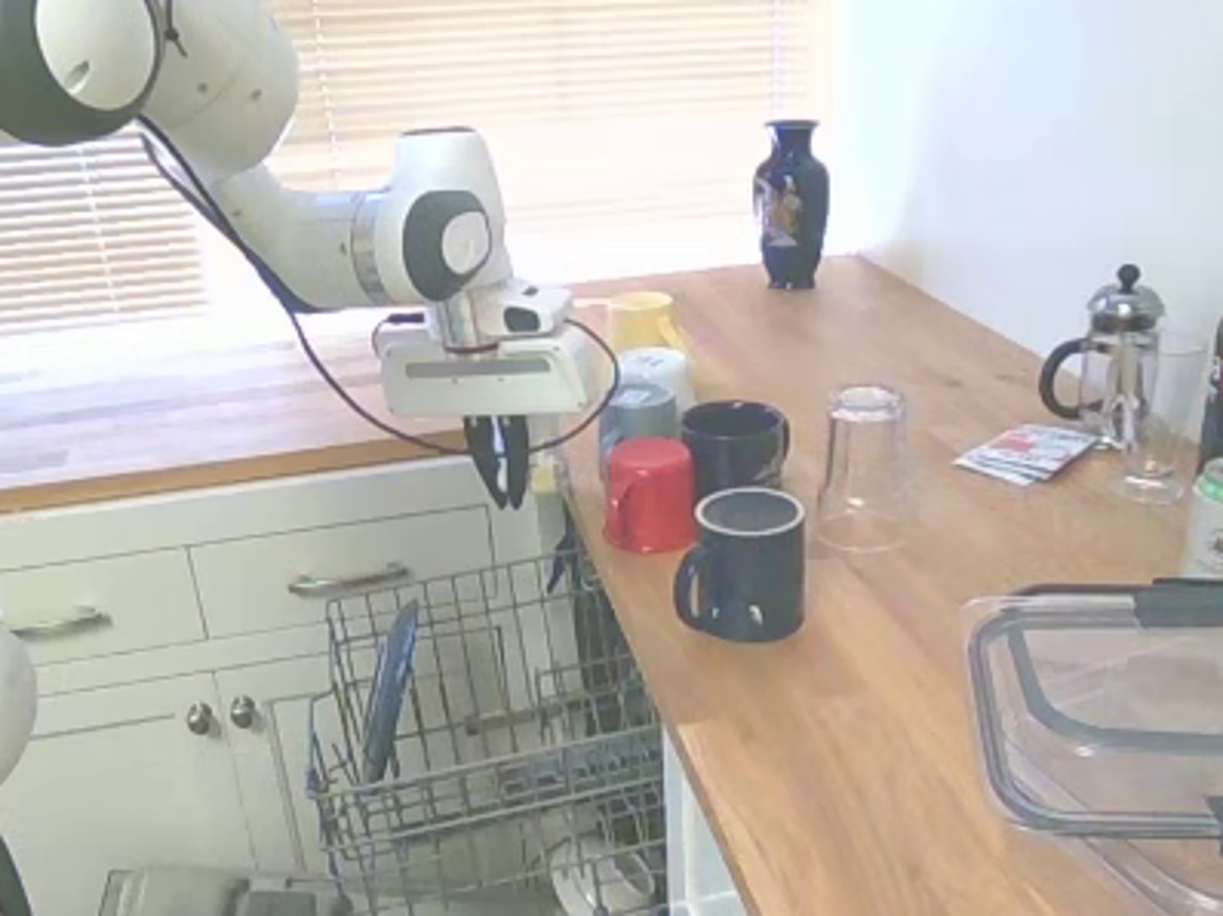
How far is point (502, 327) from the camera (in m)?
1.029
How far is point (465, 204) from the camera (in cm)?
95.0
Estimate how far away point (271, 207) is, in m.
0.929
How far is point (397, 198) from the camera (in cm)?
92.4
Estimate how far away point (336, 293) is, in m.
0.957
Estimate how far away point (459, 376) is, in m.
1.083
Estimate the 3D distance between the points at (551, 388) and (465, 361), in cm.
8.4
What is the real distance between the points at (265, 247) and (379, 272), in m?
0.093
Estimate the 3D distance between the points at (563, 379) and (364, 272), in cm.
20.6
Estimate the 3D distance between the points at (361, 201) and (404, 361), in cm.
19.3
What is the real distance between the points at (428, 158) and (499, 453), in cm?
29.0
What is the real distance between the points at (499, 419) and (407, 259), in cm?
22.2
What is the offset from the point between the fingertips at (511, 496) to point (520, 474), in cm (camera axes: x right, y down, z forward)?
1.0, -2.1, -1.6
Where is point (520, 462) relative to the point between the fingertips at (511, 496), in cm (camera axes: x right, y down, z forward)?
1.0, -3.2, -2.1
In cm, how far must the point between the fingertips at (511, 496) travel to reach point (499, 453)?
4.4
